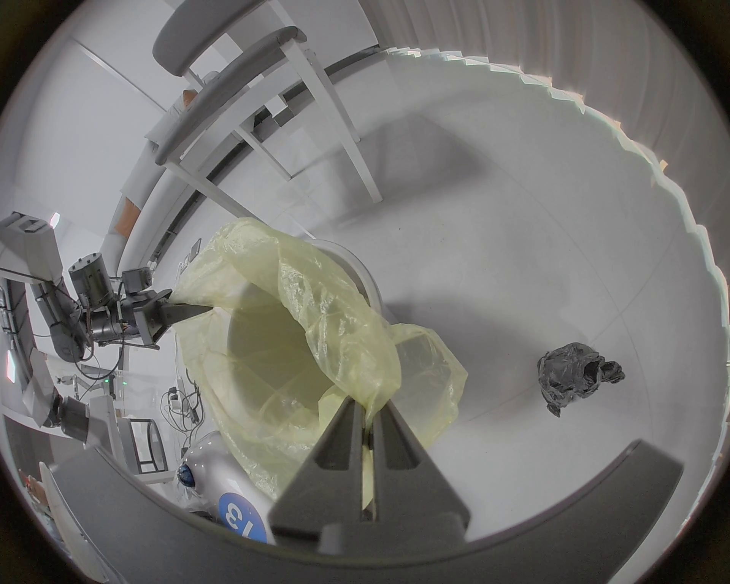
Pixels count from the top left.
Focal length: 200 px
**Question:** Find which of the point at (344, 218) and the point at (459, 341) lies farther from the camera.
Options: the point at (459, 341) | the point at (344, 218)
**Answer:** the point at (344, 218)

**Question:** Is the point at (474, 459) in front of the point at (251, 143), as seen from the camera?
Options: Yes | No
**Answer:** Yes

**Question:** Which is closer: the point at (398, 215), the point at (389, 131)?
Options: the point at (389, 131) | the point at (398, 215)
**Answer:** the point at (398, 215)

**Question:** Depth reading at the point at (510, 189)?
Options: 376 millimetres | 703 millimetres
**Answer:** 376 millimetres

**Question:** From the point at (389, 131), how far is the point at (459, 341)?
Options: 746 millimetres | 1416 millimetres
**Answer:** 746 millimetres

